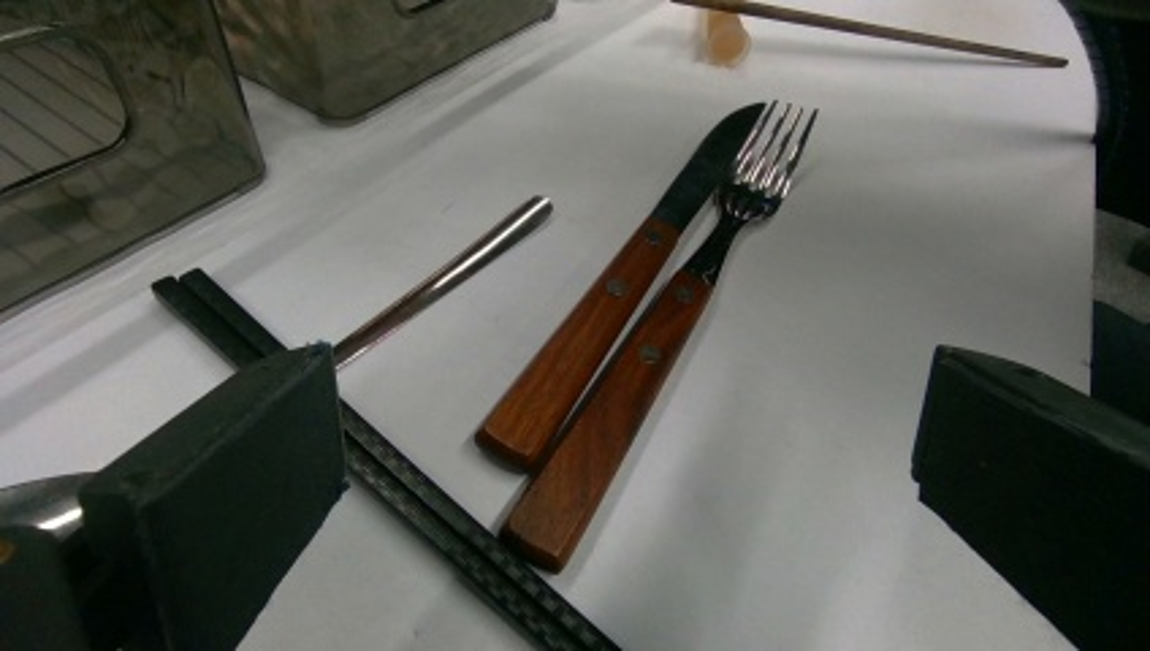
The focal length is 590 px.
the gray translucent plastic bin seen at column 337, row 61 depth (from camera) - 20.4 cm
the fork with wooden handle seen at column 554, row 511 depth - 12.9 cm
